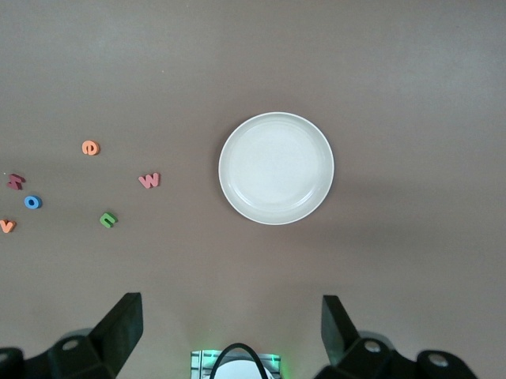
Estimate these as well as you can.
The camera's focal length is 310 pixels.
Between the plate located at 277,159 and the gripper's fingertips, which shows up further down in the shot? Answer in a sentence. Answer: In the shot, the gripper's fingertips appear further down.
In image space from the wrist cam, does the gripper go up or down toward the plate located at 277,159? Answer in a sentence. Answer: The gripper, to aim squarely at the plate located at 277,159, must move in the image up.
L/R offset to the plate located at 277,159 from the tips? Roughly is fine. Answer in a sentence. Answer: To line the gripper up with the plate located at 277,159, it needs to move 2 in to the right.
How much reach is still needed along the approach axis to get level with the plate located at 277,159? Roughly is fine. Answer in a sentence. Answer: Along where the gripper points, the separation between its tips and the plate located at 277,159 is 15 in.
